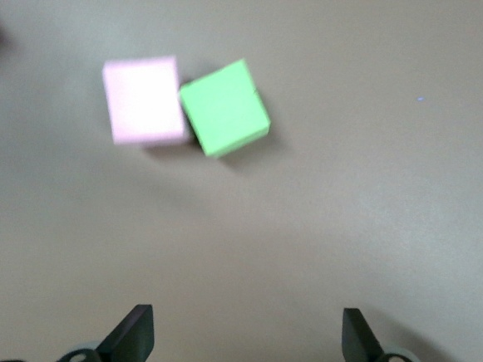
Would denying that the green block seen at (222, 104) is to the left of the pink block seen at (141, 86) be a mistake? no
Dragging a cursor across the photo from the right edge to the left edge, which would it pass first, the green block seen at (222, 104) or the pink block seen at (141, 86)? the green block
